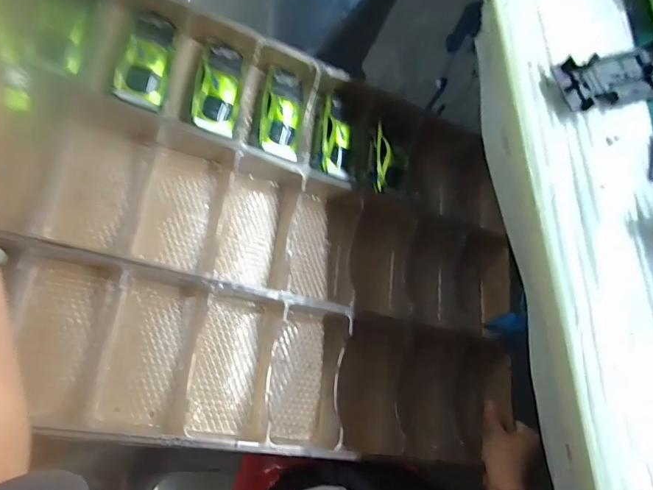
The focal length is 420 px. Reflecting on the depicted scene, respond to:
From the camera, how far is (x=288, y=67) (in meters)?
0.536

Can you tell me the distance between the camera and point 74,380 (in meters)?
0.354

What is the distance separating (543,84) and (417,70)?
87.5cm

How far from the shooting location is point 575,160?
1.146ft

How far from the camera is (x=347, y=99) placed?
1.840 feet

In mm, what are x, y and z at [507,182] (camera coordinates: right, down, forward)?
(155, -52, 381)

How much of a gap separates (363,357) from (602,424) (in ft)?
0.896

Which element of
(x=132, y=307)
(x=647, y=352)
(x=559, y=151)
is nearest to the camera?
(x=647, y=352)

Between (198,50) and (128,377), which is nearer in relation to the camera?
(128,377)

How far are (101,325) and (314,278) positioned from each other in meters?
0.240

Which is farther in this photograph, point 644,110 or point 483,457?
point 483,457

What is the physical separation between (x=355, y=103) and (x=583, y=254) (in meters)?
0.344

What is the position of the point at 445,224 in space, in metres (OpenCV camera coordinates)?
(0.163, -0.026, 0.602)

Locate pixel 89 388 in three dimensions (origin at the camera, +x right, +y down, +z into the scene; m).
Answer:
(-0.219, 0.132, 0.358)

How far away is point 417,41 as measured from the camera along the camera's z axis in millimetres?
1161

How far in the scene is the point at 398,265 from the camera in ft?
1.802

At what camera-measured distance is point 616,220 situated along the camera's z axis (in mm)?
336

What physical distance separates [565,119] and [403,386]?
31.4cm

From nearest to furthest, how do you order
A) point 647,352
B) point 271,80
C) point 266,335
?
point 647,352 < point 266,335 < point 271,80

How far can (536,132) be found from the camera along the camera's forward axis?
0.360m

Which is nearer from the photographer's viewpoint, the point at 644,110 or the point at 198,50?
the point at 644,110

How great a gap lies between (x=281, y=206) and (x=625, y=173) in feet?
1.068

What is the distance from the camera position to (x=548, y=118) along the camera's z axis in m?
0.365
